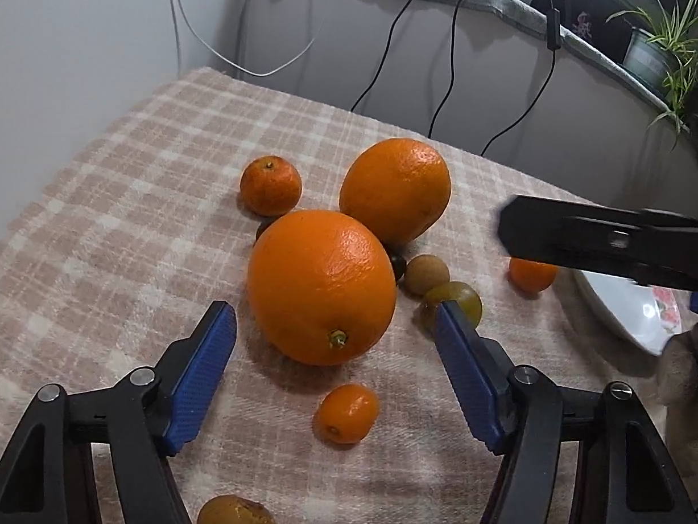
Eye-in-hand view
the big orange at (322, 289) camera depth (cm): 12.1
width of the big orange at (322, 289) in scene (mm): 59
